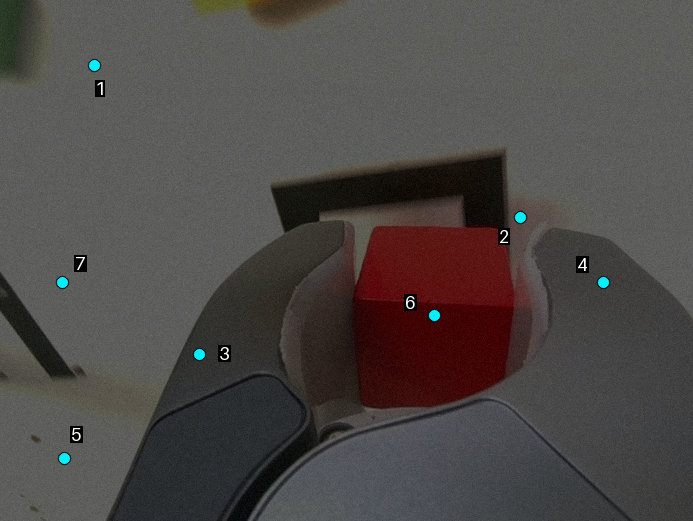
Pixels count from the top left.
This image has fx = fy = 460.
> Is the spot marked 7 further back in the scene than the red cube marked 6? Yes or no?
Yes.
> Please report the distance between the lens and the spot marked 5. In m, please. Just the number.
0.354
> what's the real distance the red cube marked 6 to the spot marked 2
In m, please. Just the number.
0.098
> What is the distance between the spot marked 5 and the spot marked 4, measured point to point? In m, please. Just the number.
0.408
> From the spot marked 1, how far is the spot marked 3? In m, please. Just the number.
0.162
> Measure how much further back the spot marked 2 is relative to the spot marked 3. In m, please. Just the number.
0.110
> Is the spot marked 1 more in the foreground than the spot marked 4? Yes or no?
No.
